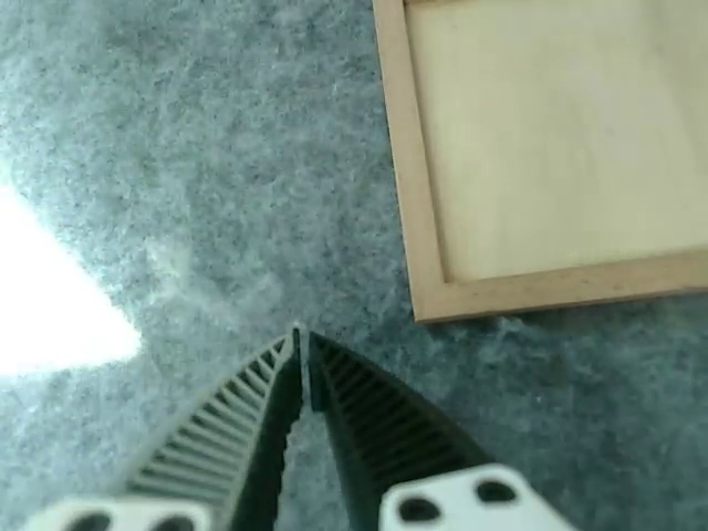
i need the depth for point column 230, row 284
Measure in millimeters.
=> About 160 millimeters
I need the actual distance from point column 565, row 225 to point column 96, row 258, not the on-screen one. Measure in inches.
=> About 6.0 inches
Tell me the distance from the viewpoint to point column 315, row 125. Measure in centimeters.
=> About 17.0 centimeters
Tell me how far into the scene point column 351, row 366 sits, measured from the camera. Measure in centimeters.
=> About 11.0 centimeters
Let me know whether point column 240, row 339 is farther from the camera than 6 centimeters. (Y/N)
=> Y
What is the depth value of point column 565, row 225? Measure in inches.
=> About 5.8 inches
